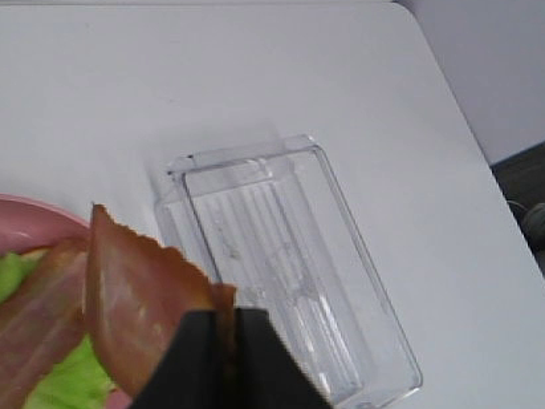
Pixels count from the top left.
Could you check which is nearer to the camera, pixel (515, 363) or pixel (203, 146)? Pixel (203, 146).
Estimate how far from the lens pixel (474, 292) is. 61.8 cm.
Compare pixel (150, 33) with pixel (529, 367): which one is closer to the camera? Pixel (150, 33).
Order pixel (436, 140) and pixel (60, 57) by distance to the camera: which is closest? Pixel (60, 57).
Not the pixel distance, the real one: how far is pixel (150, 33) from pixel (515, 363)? 43.0 cm.
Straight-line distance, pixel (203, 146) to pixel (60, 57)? 12.1 cm.
